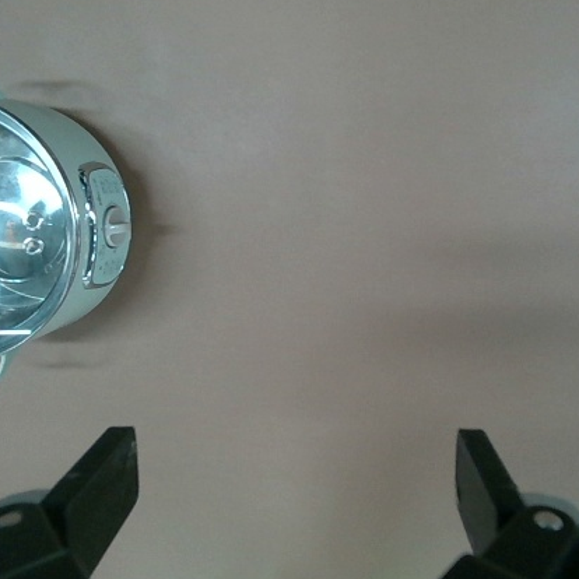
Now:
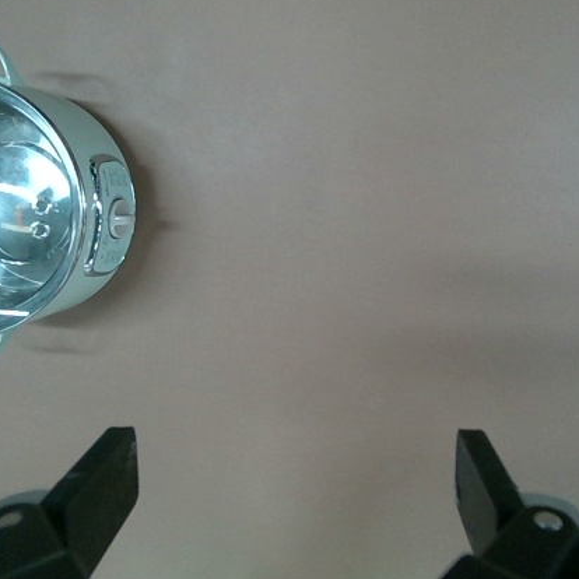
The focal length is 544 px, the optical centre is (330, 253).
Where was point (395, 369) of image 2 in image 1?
[409, 358]
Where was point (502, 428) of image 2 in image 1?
[518, 407]
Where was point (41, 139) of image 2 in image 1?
[27, 151]
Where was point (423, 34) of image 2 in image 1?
[412, 10]
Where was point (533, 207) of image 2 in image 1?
[539, 181]
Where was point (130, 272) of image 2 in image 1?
[131, 280]
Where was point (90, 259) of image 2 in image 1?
[88, 271]
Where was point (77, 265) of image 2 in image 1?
[75, 278]
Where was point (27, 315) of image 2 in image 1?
[29, 333]
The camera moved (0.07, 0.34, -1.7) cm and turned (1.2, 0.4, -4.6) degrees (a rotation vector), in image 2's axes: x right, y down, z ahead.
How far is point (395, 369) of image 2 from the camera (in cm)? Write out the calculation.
Match in image 1: (409, 358)
Lens distortion: small
With the camera's turn undone = (409, 358) rotated by (-1.2, -0.4, 4.6) degrees = (396, 376)
Parallax in y = 376 - 369 = 7 px, too small to triangulate
Estimated depth ≈ 63.9 cm
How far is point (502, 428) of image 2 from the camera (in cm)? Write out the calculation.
Match in image 1: (518, 407)
Lens distortion: small
With the camera's turn undone = (518, 407) rotated by (-1.2, -0.4, 4.6) degrees = (502, 434)
Parallax in y = 434 - 428 = 6 px, too small to triangulate
Estimated depth ≈ 64.3 cm
